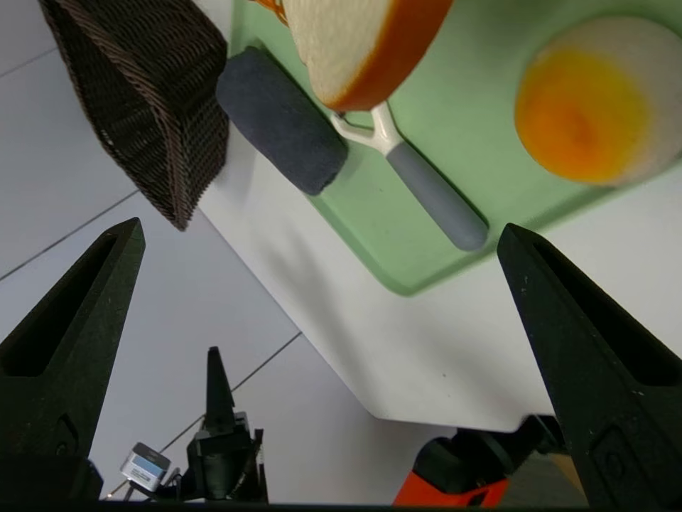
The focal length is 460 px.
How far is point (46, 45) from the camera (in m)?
0.478
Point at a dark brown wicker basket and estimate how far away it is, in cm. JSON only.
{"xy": [142, 47], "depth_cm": 37.9}
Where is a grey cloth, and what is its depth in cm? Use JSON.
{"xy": [274, 114], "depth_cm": 35.8}
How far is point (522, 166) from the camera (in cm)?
24.9
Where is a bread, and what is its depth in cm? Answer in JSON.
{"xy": [363, 38], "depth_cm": 15.1}
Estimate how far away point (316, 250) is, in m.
0.555
